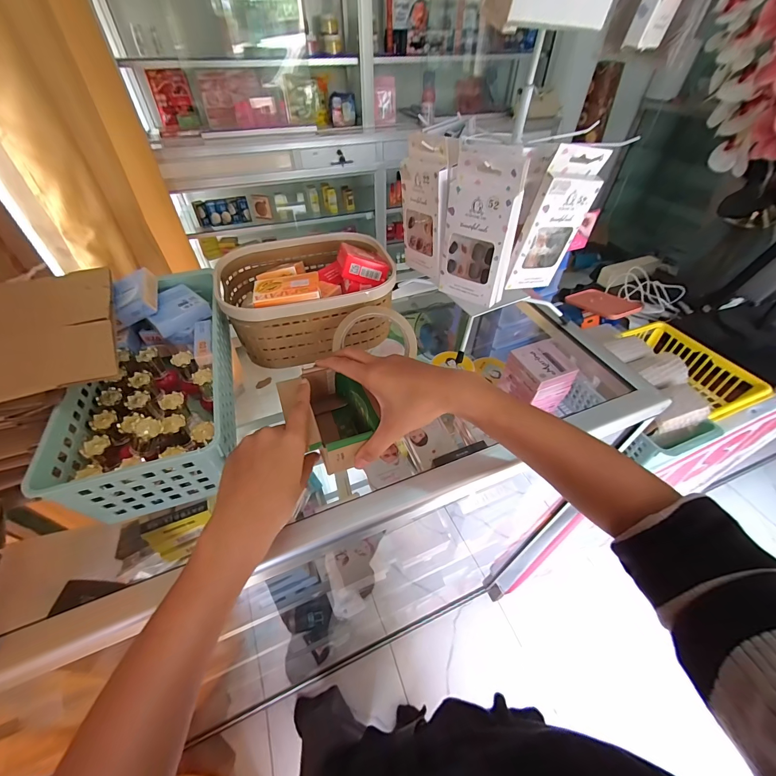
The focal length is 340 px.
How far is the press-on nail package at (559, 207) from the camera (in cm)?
36.6
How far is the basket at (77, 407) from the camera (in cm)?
37.1
